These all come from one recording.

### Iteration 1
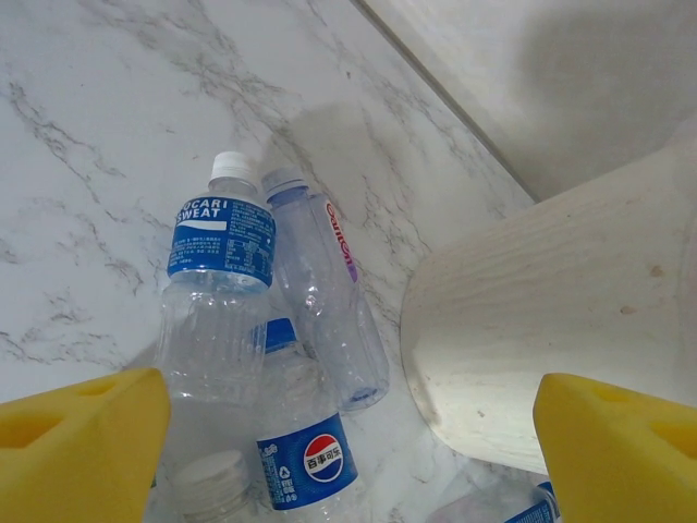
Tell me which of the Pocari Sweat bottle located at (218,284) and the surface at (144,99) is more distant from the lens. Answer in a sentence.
My answer is the surface at (144,99).
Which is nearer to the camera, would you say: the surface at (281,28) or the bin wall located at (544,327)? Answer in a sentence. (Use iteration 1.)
The nearer one is the bin wall located at (544,327).

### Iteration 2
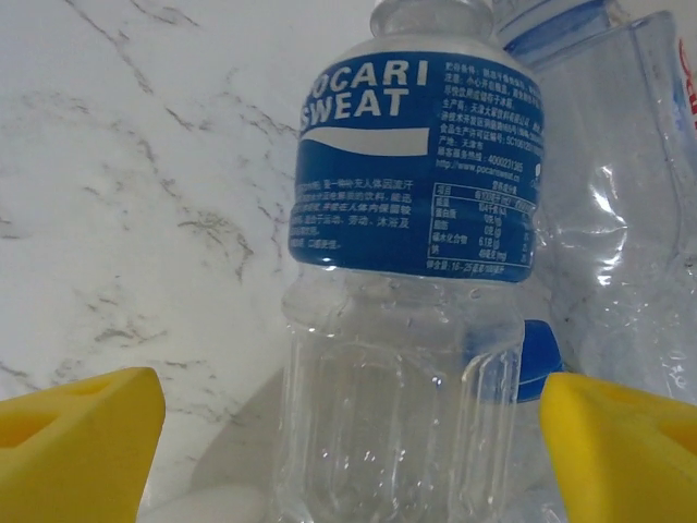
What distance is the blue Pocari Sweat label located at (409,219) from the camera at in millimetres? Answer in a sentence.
It's about 85 mm away.
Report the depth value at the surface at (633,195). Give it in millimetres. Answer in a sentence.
It's roughly 121 mm from the lens.
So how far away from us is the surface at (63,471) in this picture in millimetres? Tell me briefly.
65 mm.
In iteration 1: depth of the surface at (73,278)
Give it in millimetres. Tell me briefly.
Looks like 251 mm.
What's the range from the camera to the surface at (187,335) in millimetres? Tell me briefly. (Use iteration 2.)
134 mm, roughly.

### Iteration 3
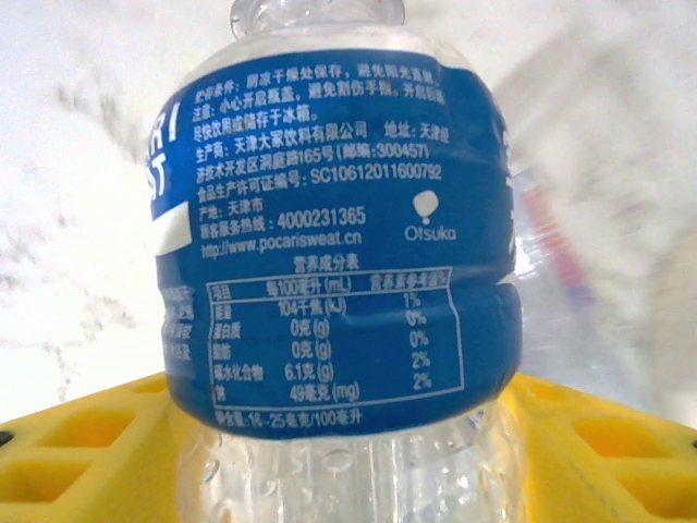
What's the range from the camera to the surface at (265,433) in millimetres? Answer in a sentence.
The surface at (265,433) sits about 61 mm away.
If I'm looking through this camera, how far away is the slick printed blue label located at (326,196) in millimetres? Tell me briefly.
About 60 mm from the camera.
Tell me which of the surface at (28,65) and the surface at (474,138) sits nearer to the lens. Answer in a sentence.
The surface at (474,138) is in front.
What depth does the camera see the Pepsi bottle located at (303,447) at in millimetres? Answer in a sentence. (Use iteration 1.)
The camera is 255 mm from the Pepsi bottle located at (303,447).
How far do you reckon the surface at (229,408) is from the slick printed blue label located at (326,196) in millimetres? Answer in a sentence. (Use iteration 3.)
It's about 34 mm.

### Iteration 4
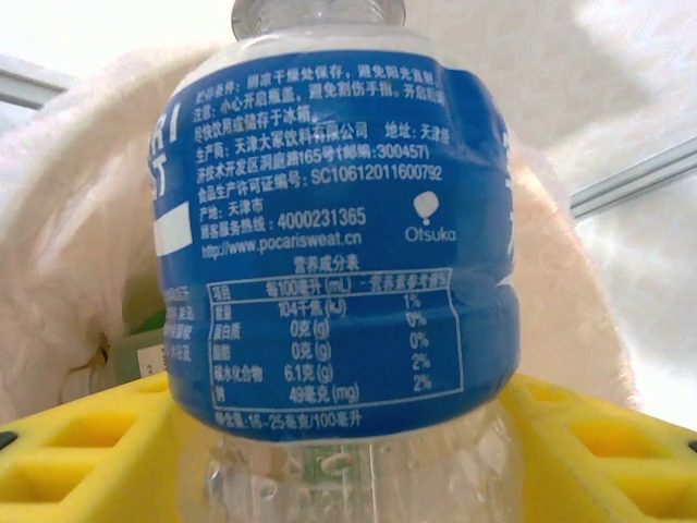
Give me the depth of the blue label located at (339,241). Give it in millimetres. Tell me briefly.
61 mm or so.
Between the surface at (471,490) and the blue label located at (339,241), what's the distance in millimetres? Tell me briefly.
roughly 49 mm
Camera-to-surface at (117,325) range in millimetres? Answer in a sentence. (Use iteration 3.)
It's about 198 mm away.
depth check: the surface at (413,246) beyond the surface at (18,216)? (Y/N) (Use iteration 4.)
N

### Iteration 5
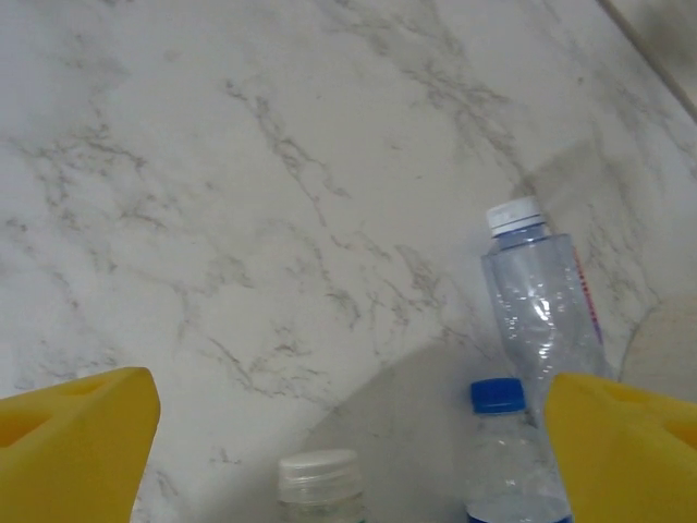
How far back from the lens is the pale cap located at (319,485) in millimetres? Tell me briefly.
Close to 191 mm.
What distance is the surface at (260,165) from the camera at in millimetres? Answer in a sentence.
It's about 244 mm away.
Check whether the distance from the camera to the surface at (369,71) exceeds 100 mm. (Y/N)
Y
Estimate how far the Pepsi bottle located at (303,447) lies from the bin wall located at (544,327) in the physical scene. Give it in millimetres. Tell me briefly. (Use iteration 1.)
About 167 mm.
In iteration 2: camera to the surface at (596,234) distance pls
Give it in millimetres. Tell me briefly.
Looks like 128 mm.
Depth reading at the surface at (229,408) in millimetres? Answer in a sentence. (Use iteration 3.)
It's 63 mm away.
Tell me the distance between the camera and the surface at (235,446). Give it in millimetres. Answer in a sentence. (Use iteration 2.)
It's 139 mm away.
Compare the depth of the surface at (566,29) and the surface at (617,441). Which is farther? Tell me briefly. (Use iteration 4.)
The surface at (566,29), I'd say.
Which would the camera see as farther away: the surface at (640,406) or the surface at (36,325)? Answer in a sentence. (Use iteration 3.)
The surface at (640,406) is further away.
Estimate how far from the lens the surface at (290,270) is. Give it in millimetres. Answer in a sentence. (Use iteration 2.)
The depth is 141 mm.
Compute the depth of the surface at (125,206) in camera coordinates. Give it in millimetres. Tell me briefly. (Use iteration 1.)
Looks like 278 mm.
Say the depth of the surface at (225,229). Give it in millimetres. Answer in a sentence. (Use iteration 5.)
That's 231 mm.
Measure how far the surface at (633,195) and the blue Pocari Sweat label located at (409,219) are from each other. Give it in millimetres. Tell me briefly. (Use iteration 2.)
Best guess: 79 mm.
